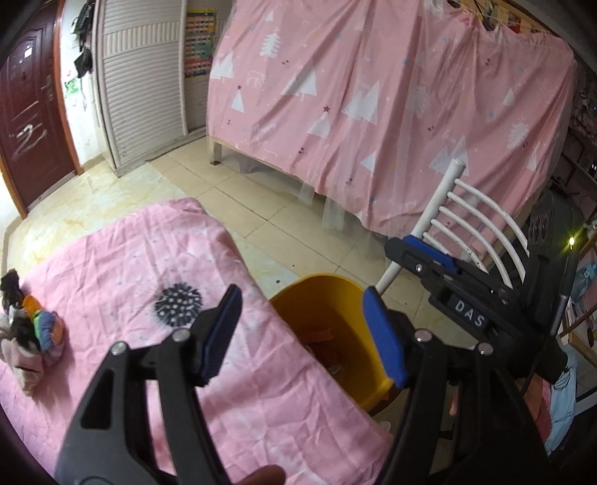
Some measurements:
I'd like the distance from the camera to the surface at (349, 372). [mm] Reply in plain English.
The surface at (349, 372) is at a depth of 423 mm.

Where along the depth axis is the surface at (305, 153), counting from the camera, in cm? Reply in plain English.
Looking through the camera, the surface at (305, 153) is about 119.2 cm away.

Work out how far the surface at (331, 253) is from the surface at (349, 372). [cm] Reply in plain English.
The direct distance between the surface at (331, 253) and the surface at (349, 372) works out to 87.0 cm.

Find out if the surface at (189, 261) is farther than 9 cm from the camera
yes

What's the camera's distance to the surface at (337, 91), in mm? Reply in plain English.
The range from the camera to the surface at (337, 91) is 971 mm.

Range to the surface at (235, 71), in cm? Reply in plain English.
The surface at (235, 71) sits 112.1 cm from the camera.

